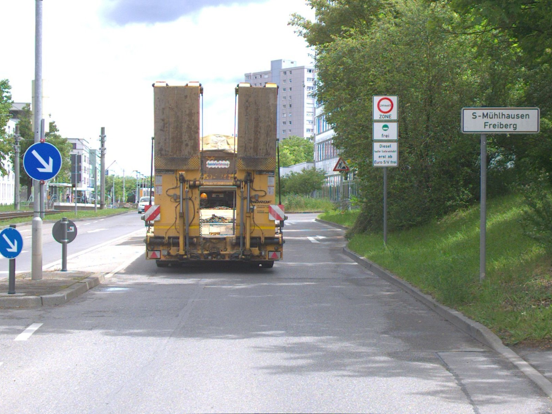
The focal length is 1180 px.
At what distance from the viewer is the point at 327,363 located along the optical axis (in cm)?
1052

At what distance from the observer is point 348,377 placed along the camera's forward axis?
975cm

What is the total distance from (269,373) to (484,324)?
385cm

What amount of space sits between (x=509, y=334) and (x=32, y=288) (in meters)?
7.29

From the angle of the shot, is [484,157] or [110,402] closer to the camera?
[110,402]

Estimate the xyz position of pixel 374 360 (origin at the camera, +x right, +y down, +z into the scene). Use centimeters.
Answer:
(91, 140, 1088)

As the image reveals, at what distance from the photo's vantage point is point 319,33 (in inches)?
1417

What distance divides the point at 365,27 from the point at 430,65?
2.32 meters

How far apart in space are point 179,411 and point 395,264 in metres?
14.0

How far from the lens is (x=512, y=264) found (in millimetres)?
17906

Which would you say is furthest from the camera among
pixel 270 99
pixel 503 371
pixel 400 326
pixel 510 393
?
pixel 270 99

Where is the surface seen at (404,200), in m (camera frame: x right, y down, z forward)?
(3.56, -0.18, 32.80)

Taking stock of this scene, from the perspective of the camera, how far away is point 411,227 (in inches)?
1295

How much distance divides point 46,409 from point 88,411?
0.99 ft

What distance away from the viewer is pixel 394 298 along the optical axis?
16.9m

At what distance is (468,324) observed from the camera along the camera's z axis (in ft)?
43.3

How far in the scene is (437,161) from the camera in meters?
31.5

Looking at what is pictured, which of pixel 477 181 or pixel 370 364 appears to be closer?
pixel 370 364

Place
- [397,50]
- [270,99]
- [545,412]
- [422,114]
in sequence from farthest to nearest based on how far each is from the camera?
[397,50]
[422,114]
[270,99]
[545,412]

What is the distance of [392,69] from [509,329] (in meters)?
20.5

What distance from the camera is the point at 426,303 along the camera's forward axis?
53.5 ft

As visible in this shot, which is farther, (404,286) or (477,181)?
(477,181)

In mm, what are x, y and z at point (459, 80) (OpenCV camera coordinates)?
(4799, -3274, 30878)
